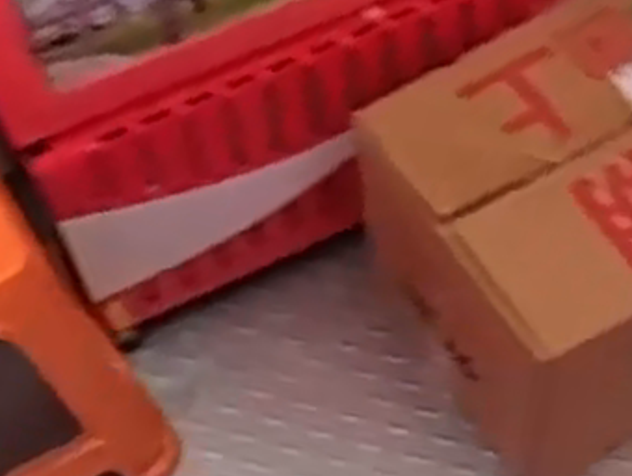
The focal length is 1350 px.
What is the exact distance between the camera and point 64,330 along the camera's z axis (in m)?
1.458

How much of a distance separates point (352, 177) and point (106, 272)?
0.312m

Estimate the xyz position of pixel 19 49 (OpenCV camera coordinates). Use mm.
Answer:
(-290, -186, 1333)

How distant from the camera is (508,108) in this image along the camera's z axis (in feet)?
4.721

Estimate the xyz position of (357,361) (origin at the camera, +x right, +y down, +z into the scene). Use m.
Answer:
(0.053, 0.154, 1.692)

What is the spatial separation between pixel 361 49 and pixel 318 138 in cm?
13.0

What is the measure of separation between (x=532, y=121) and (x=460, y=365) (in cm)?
29.8

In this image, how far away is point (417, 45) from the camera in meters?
1.508

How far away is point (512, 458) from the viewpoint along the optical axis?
1592 mm

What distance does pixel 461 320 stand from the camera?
4.958 ft

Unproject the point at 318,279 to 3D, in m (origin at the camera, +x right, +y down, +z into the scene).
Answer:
(0.004, 0.053, 1.734)

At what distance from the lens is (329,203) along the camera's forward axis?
5.440ft

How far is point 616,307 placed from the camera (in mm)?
1309

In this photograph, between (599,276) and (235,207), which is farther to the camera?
(235,207)

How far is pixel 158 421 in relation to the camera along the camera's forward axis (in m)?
1.598

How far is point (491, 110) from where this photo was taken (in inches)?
56.60

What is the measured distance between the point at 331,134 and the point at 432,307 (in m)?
0.236

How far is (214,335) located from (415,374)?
0.843 feet

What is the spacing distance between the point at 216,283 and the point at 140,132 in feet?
1.009
